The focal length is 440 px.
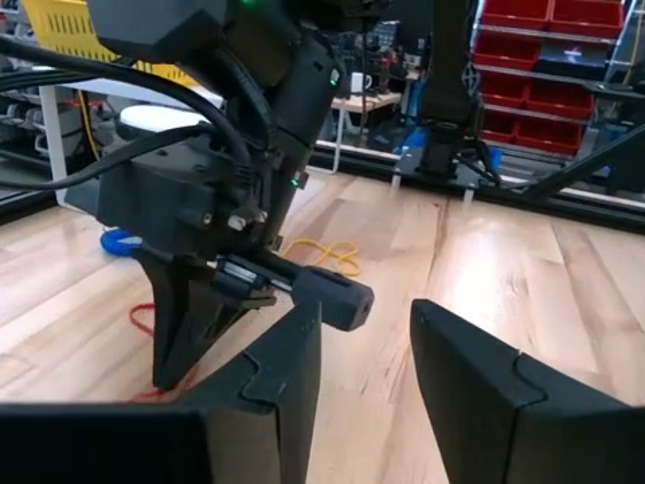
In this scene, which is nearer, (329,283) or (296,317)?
(296,317)

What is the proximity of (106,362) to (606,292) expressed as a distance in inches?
17.32

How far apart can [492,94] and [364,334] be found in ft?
13.459

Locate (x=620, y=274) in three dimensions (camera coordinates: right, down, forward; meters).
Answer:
(0.320, 0.035, 0.459)

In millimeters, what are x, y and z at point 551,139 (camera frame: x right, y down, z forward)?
(1900, -851, 3567)

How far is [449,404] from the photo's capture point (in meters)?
0.081

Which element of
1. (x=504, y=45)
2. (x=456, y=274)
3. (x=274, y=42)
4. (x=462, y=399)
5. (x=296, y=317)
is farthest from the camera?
(x=504, y=45)

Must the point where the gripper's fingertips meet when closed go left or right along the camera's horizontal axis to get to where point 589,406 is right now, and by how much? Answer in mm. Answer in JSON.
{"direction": "right", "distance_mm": 23}

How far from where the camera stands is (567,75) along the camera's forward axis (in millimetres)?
3422

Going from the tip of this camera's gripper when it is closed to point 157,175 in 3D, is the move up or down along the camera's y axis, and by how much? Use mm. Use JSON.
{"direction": "up", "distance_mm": 47}

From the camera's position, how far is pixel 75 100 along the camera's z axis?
256.4 cm

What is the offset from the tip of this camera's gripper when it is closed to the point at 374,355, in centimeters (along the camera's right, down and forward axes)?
(2.4, 5.8, 18.8)

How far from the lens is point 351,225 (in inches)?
19.78

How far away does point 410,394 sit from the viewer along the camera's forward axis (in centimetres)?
26.7

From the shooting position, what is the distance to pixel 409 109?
297.9 centimetres

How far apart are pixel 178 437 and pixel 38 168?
10.681 feet

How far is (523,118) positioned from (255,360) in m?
4.109

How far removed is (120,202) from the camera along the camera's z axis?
0.621ft

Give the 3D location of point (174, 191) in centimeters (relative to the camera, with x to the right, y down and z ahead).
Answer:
(-5.9, -2.0, 17.4)

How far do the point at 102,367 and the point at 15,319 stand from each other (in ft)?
0.276

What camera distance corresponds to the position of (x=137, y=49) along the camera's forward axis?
166 millimetres

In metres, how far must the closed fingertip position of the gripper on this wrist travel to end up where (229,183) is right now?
0.102

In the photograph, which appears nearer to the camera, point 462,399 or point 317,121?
point 462,399

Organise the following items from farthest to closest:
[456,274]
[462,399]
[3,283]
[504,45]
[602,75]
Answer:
[504,45], [602,75], [456,274], [3,283], [462,399]

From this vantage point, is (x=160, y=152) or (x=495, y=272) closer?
(x=160, y=152)

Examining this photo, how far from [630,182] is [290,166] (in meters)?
3.900

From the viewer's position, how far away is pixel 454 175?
641mm
